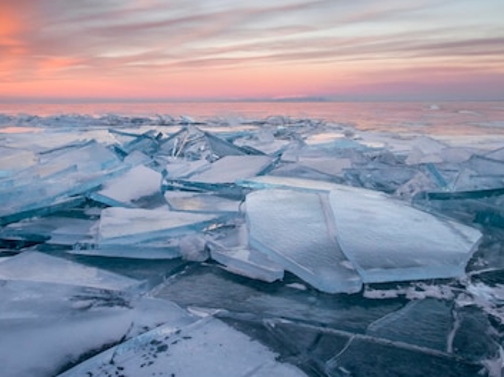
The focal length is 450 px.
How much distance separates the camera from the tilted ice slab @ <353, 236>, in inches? 85.2
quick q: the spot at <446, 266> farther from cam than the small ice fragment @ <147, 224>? no
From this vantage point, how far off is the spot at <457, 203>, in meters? 2.836
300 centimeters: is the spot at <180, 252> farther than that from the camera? no
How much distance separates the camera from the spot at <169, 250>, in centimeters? 216.9
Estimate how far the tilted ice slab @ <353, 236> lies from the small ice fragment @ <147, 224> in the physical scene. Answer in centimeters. 103.8
